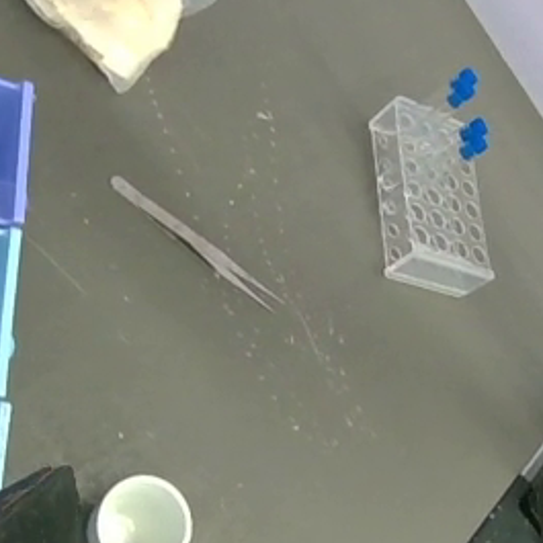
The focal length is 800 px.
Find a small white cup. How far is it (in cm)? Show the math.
Position in the image: (140, 525)
Opposite edges: (89, 525), (191, 525)
Size in the image = 191 − 89 = 102 px
Real size ≈ 4.8 cm
Distance from the camera = focal length × real size / size in the image = 800 × 4.8 / 102 = 37.6 cm
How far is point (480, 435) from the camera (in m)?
0.574
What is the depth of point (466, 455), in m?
0.559
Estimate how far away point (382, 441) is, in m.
0.518
